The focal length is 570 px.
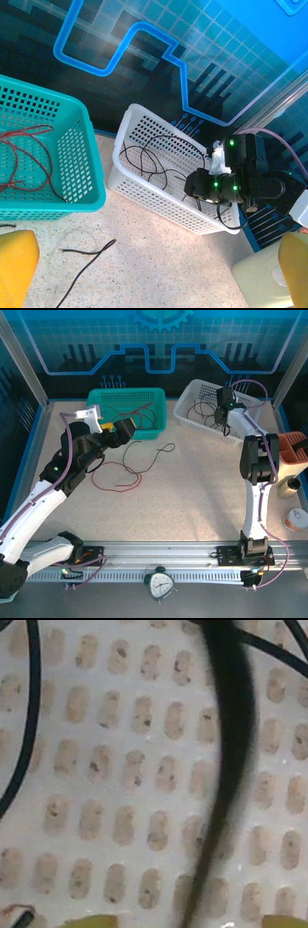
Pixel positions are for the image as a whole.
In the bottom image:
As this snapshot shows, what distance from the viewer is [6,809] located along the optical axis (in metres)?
0.154

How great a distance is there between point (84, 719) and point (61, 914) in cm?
5.3

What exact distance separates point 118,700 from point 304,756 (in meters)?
0.057

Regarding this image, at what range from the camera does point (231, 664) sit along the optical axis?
16.5 cm

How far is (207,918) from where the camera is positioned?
157 millimetres

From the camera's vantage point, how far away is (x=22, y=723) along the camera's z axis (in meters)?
0.158

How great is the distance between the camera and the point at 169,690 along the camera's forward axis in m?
0.163

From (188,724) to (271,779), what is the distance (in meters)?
0.029

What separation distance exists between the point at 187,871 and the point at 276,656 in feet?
0.220

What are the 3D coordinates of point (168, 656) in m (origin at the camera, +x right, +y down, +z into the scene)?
(0.004, -0.034, 0.164)

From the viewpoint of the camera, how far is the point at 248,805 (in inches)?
6.35

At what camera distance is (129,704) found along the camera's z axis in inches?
6.35

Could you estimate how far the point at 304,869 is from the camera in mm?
161

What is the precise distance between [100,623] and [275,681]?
2.13 inches

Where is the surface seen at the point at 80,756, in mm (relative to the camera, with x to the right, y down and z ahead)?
(-20, -5, 159)

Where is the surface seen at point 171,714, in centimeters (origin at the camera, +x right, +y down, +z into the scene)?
(0.5, -1.7, 16.2)

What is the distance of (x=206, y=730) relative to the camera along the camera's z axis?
0.533 ft

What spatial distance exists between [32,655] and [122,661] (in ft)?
0.082
